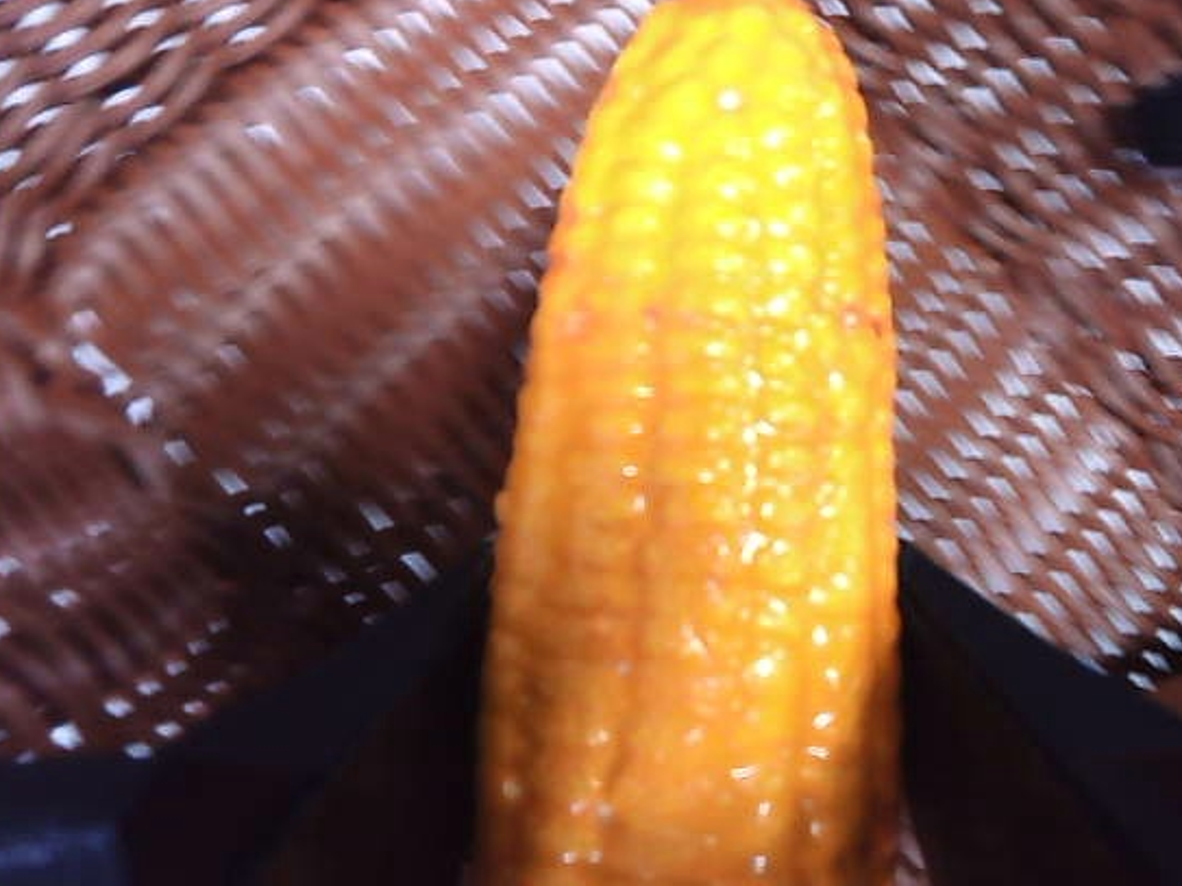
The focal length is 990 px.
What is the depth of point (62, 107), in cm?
16.0
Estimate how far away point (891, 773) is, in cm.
10.2
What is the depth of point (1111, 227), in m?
0.190
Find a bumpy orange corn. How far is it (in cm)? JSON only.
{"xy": [706, 432], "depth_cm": 9.7}
